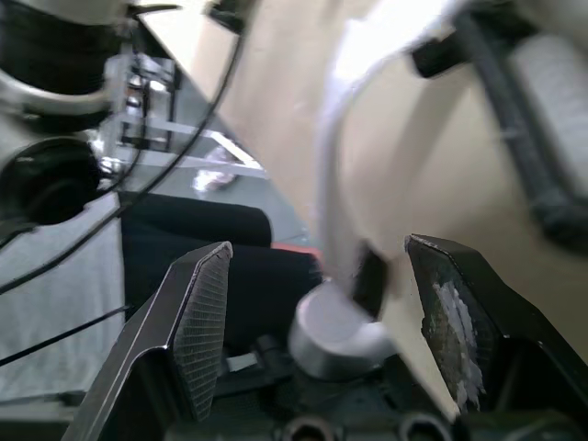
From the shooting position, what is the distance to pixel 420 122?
0.337ft

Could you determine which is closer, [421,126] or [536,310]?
[536,310]

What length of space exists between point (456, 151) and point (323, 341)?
9.87 inches

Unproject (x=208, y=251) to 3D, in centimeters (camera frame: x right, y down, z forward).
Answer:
(-2.2, 0.7, 9.0)

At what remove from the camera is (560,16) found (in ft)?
0.239

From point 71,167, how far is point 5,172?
0.100 ft

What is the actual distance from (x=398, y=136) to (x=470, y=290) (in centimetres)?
5.6

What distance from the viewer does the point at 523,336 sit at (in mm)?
60

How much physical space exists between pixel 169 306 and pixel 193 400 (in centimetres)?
1.8

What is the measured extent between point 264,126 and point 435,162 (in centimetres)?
11.9

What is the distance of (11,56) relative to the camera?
17.5 centimetres

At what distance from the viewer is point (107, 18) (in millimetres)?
184

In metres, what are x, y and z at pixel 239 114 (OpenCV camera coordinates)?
(-0.036, -0.067, 0.222)

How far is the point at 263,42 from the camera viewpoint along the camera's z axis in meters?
0.204

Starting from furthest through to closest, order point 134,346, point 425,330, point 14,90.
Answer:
point 14,90
point 425,330
point 134,346

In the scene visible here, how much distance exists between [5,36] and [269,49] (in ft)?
0.419

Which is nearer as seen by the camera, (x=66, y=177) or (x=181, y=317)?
(x=181, y=317)

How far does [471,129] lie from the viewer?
0.093 meters

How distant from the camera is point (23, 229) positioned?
0.222 m

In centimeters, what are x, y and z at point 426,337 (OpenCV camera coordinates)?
(3.3, 2.9, 9.1)

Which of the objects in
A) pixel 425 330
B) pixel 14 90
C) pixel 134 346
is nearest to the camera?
pixel 134 346

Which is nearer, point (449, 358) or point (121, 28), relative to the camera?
point (449, 358)

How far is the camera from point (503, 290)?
0.223 feet
